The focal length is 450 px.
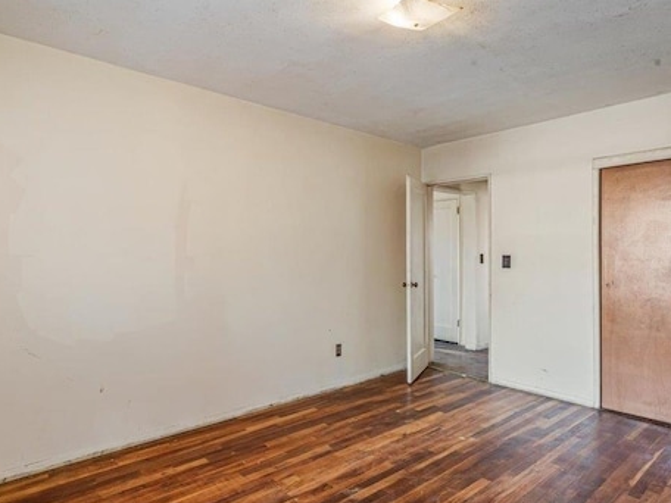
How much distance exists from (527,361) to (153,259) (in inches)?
131

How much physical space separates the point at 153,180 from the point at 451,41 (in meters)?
2.04

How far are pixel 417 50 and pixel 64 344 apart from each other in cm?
269

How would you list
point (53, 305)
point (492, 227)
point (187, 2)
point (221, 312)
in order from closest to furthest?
point (187, 2), point (53, 305), point (221, 312), point (492, 227)

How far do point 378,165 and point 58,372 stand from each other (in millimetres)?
3286

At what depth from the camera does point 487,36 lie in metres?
2.46

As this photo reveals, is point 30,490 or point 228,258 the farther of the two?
point 228,258

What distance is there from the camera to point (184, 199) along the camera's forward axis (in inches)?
124

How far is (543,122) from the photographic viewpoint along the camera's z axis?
13.2 ft

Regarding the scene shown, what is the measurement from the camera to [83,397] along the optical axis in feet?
8.79

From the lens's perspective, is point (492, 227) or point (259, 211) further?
point (492, 227)

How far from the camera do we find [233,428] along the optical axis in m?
3.21

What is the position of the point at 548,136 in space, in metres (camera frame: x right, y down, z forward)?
(1.86, -1.01, 4.02)

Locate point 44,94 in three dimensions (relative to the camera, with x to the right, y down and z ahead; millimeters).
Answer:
(-1674, -901, 2546)

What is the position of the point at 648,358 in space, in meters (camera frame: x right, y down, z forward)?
(2.40, 0.82, 3.52)

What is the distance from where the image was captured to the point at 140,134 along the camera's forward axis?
115 inches

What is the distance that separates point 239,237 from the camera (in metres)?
3.45

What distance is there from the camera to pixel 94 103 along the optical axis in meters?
2.73

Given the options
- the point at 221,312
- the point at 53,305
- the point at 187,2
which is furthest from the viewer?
the point at 221,312

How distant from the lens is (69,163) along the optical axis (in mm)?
2630

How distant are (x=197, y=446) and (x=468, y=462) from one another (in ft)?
5.61

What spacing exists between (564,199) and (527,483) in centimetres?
241

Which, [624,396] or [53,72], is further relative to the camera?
[624,396]
